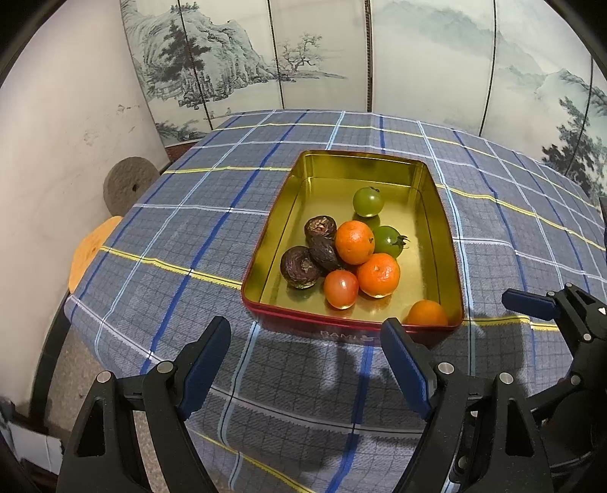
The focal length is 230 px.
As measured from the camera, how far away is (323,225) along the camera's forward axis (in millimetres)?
245

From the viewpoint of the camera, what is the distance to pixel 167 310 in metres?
0.22

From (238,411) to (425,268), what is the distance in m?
0.23

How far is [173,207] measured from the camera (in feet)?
1.11

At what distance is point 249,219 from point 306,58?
0.94 m

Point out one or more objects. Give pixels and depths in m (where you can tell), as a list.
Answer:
- round grey stone disc (129, 184): 1.157 m
- red tomato (340, 289): 0.191 m
- blue plaid cloth (190, 247): 0.276 m
- painted folding screen (323, 53)

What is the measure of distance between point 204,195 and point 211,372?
32.5cm

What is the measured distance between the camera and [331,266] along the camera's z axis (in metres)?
0.21

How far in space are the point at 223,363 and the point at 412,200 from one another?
30.2 cm

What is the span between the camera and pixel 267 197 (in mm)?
320

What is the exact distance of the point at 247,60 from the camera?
84.1 centimetres

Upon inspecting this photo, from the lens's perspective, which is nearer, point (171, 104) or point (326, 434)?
point (326, 434)

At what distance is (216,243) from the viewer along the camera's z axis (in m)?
0.28

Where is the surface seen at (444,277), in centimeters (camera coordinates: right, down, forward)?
(13.4, 2.0, 19.3)

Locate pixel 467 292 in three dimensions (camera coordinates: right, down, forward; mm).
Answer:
(174, 39, 201)

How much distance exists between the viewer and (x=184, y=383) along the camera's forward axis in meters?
0.06

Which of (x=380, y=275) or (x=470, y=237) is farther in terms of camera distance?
(x=470, y=237)

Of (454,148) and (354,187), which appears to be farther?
(454,148)
